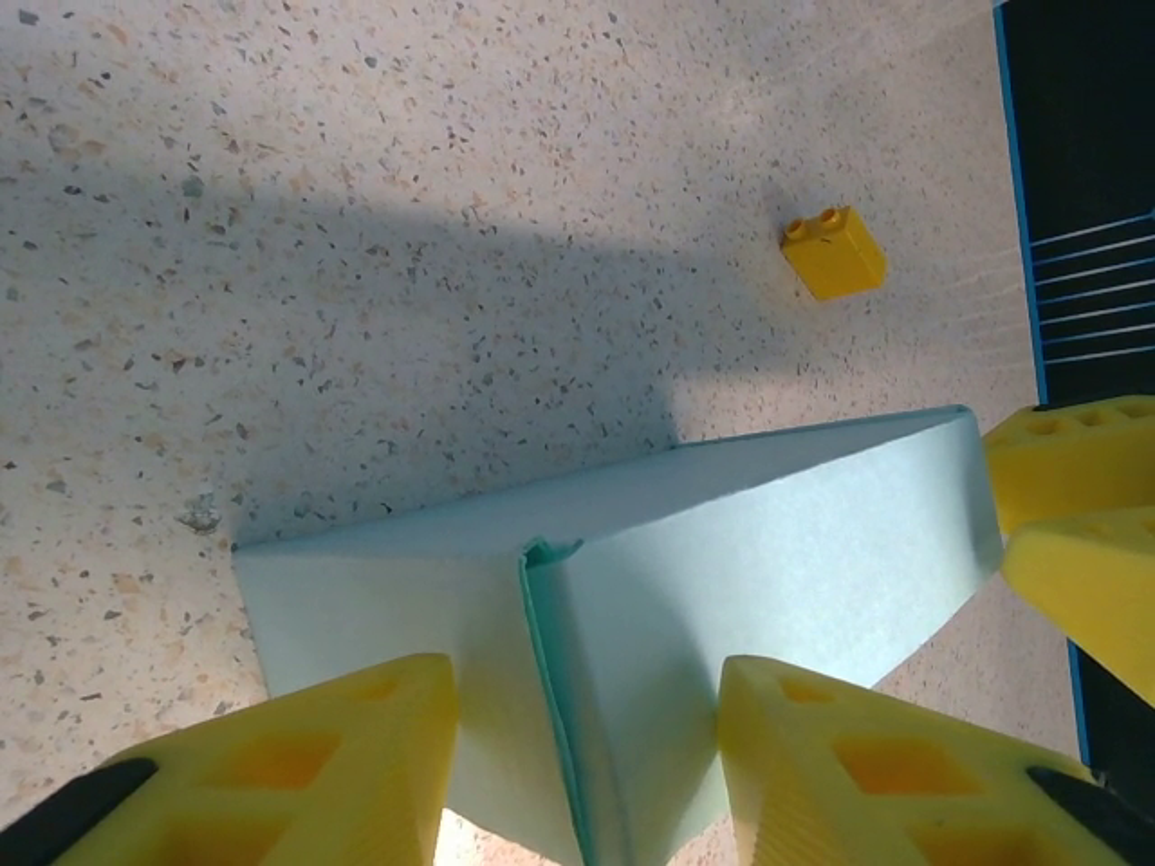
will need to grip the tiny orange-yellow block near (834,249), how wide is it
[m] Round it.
~0.04 m
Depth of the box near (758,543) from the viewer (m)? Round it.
~0.11 m
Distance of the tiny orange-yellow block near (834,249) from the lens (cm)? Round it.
~31 cm
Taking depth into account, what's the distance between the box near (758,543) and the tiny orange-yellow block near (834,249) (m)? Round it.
~0.24 m
